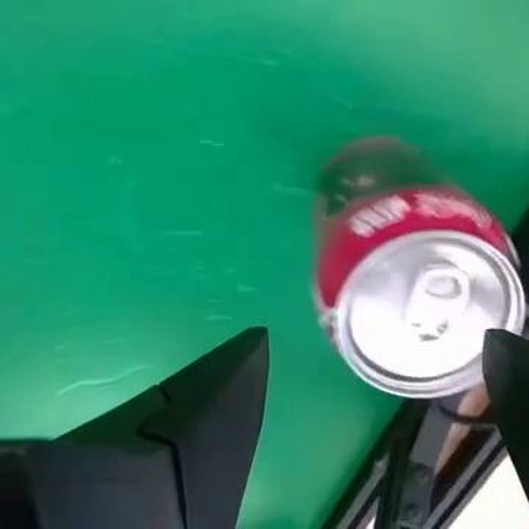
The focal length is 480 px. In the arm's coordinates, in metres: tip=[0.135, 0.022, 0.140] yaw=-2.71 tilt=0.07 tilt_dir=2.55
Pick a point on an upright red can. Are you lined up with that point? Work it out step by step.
Upright red can: pixel (425, 310)
Going straight down, the gripper lands at: (373, 318)
Offset right in the picture ≈ 0.013 m
Offset up in the picture ≈ 0.002 m
Picture right, in the arm's axes = (cos(yaw), sin(yaw)) = (cos(-2.71), sin(-2.71)) = (-0.908, -0.418)
Picture up, in the arm's axes = (-sin(yaw), cos(yaw)) = (0.418, -0.908)
Move = offset right · picture right + offset up · picture up = 0.013 · (-0.908, -0.418) + 0.002 · (0.418, -0.908) = (-0.011, -0.007) m
Target = tip + move = (0.135, 0.022) + (-0.011, -0.007) = (0.124, 0.015) m
Distance to move = √((-0.011)² + (-0.007)²) = 0.013 m
Lined up (within 0.02 m)? 0.013 < 0.02, so yes
